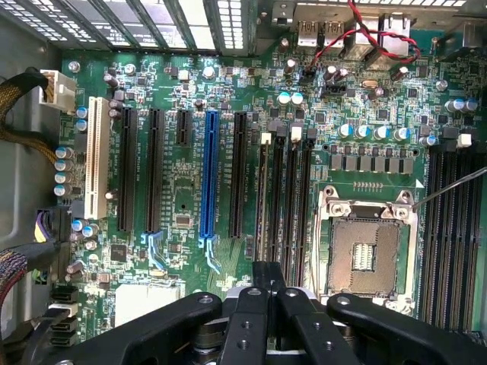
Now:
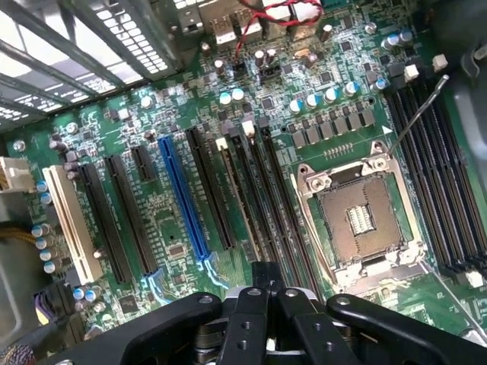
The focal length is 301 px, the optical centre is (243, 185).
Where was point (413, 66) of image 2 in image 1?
[468, 136]
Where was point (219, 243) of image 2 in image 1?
[225, 229]
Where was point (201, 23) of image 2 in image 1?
[291, 20]
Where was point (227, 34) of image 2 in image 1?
[310, 39]
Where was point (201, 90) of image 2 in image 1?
[263, 81]
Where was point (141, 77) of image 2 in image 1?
[214, 48]
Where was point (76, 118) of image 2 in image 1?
[137, 61]
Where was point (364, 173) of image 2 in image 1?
[383, 216]
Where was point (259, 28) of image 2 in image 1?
[341, 45]
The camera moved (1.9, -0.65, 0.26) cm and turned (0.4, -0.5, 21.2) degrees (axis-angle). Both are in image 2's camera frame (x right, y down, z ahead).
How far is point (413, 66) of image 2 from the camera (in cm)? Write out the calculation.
Match in image 1: (468, 136)
Lens distortion: small
Corrected for the turn = (468, 136) rotated by (-0.4, 0.5, -21.2) degrees = (439, 59)
Parallax in x = 439 - 413 = 26 px
Pixels from centre = 439 - 243 = 196 px
Depth = (focal length × move right - pixels from centre × move ahead) / parallax = (301 × 1.9 - 196 × 0.26) / 26 = (571.9 - 50.96) / 26 = 520.94 / 26 = 20.0 cm
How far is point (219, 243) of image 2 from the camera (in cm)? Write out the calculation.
Match in image 1: (225, 229)
Lens distortion: small
Corrected for the turn = (225, 229) rotated by (-0.4, 0.5, -21.2) degrees = (245, 234)
Parallax in x = 245 - 219 = 26 px
Pixels from centre = 245 - 243 = 2 px
Depth = (focal length × move right - pixels from centre × move ahead) / parallax = (301 × 1.9 - 2 × 0.26) / 26 = (571.9 - 0.52) / 26 = 571.38 / 26 = 22.0 cm
